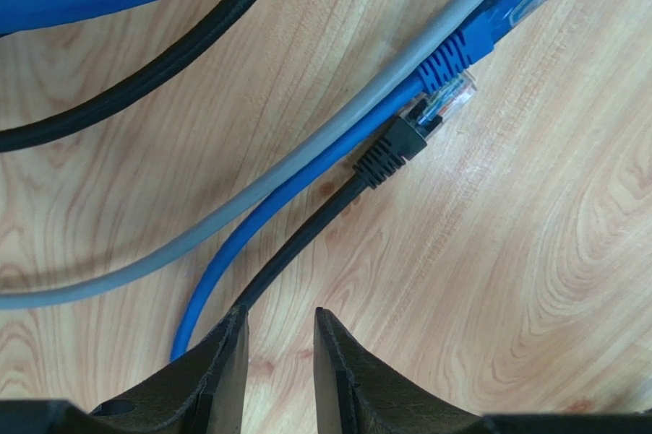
[request] To drag the loose blue plug at x=455, y=70 away from the centre of the photo, which way should it be pulled, left or right?
A. right
B. left
[reply] A
[request] If you slide a card upward over the picture from the bottom, which of the loose blue plug at x=455, y=70 or the loose black plug at x=388, y=152 disappears later?
A. the loose black plug
B. the loose blue plug
[reply] B
[request] If a banner gradually covered the image from the top down, which of the loose black plug at x=388, y=152 or the loose blue plug at x=455, y=70 would be hidden first?
A. the loose blue plug
B. the loose black plug
[reply] A
